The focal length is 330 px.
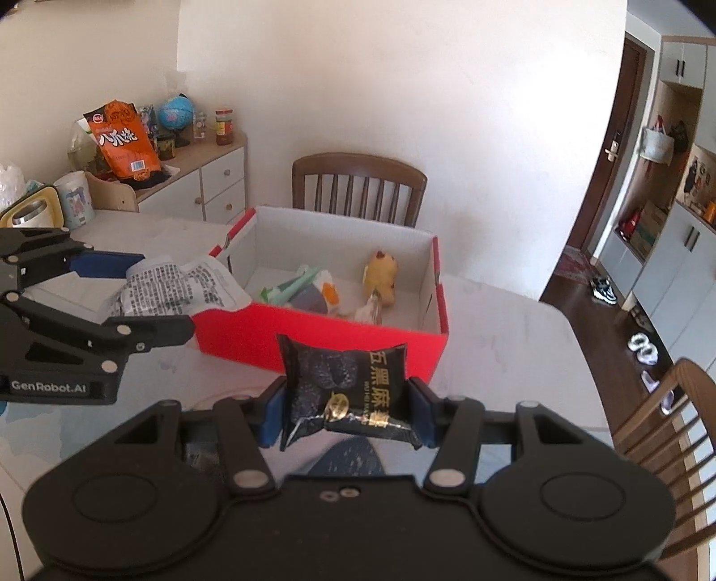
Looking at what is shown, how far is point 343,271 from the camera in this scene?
52.2 cm

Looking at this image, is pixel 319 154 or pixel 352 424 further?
pixel 319 154

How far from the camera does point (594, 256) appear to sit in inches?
93.95

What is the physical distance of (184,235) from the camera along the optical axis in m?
0.60

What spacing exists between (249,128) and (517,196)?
101.6cm

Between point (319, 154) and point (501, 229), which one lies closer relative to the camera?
point (319, 154)

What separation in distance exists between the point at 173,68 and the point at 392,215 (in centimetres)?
108.1

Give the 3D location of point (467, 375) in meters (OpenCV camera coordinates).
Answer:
(0.155, 0.091, 0.410)

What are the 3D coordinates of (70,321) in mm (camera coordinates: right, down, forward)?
(-119, 7, 106)

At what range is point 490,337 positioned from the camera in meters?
0.47

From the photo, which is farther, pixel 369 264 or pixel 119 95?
pixel 119 95

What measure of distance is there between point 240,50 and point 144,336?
1.23 metres

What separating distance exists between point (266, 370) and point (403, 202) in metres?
0.91

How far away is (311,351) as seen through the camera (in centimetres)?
13.3

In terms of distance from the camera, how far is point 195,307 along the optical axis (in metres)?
0.18

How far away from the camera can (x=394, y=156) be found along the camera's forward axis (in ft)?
3.49

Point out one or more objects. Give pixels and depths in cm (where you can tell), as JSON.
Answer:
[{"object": "black snack packet", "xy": [344, 384], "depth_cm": 12.5}, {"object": "yellow plush toy", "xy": [381, 276], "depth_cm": 45.8}, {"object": "red cardboard box", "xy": [321, 340]}, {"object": "sideboard", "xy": [201, 179], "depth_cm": 91.4}, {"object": "white table", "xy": [514, 322], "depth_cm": 50.1}]

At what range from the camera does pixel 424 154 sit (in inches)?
40.78
